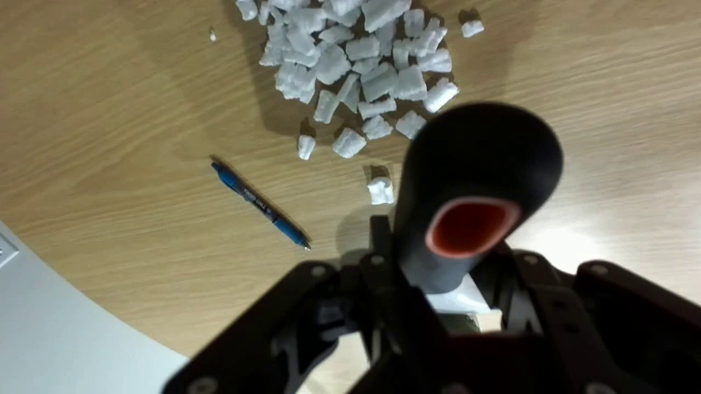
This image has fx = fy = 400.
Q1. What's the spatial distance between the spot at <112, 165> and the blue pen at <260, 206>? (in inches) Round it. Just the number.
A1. 7

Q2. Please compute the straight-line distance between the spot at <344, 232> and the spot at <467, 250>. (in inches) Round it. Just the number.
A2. 13

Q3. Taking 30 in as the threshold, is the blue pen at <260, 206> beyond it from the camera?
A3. Nope.

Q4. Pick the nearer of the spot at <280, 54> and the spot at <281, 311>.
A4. spot at <281, 311>

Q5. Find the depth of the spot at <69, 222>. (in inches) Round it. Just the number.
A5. 21

